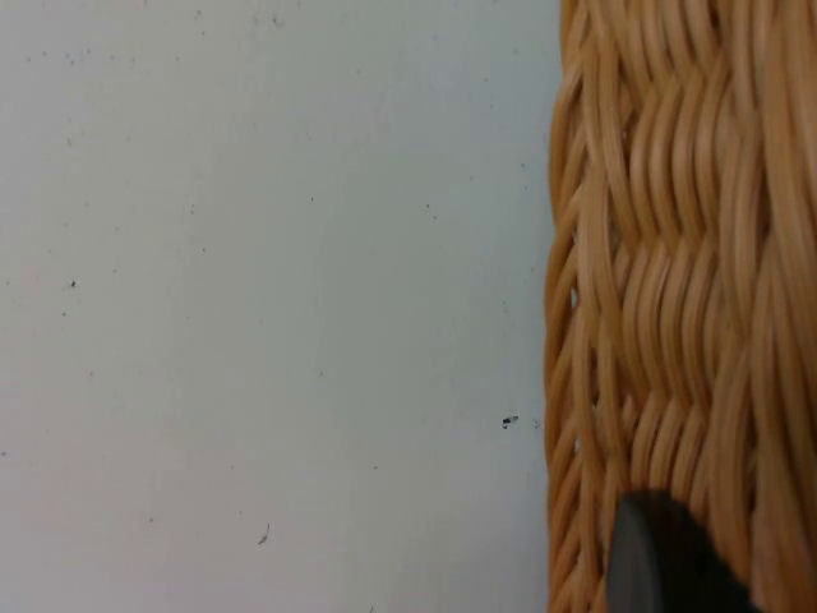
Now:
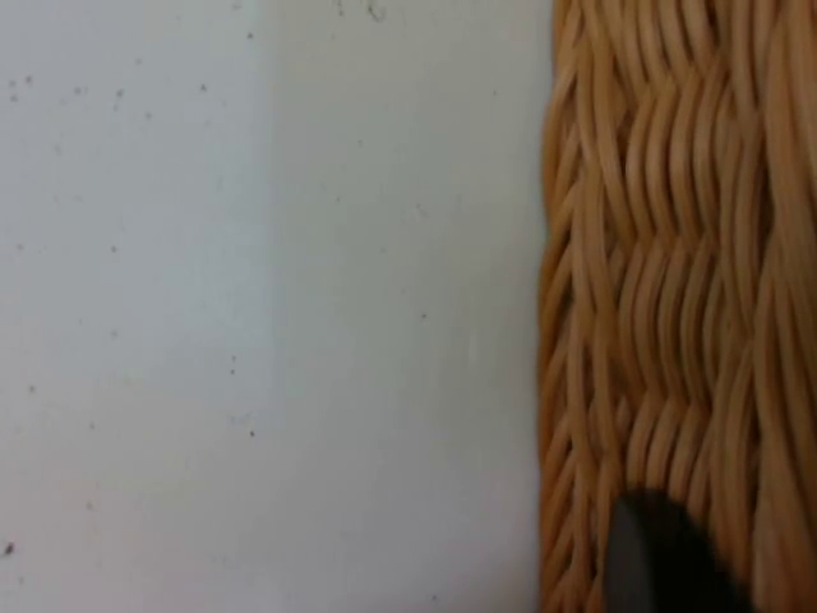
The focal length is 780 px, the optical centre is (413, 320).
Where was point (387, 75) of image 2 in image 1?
[285, 57]
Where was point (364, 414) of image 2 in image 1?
[269, 251]
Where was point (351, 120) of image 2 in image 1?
[262, 81]
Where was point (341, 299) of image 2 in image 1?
[255, 182]
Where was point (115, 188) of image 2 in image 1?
[126, 108]
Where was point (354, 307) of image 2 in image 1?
[263, 188]
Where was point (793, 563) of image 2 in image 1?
on the gripper
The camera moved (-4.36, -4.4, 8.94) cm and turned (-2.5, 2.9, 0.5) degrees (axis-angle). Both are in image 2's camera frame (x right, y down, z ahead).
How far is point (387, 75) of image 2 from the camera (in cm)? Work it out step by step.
Match in image 1: (285, 57)
Lens distortion: small
Corrected for the turn = (285, 57) rotated by (2.5, -2.9, -0.5) degrees = (239, 17)
Parallax in x = 239 − 387 = -148 px
Pixels from centre = 239 − 413 = -174 px
Depth = (focal length × move right − pixels from centre × move ahead) / parallax = (780 × (-4.36) − (-174) × 8.94) / (-148) = (-3400.8 − (-1555.56)) / (-148) = -1845.24 / (-148) = 12.5 cm
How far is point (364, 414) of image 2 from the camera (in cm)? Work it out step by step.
Match in image 1: (269, 251)
Lens distortion: small
Corrected for the turn = (269, 251) rotated by (2.5, -2.9, -0.5) degrees = (226, 217)
Parallax in y = 217 − 414 = -197 px
Pixels from centre = 217 − 320 = -103 px
Depth = (focal length × move down − pixels from centre × move ahead) / parallax = (780 × (-4.4) − (-103) × 8.94) / (-197) = (-3432 − (-920.82)) / (-197) = -2511.18 / (-197) = 12.7 cm
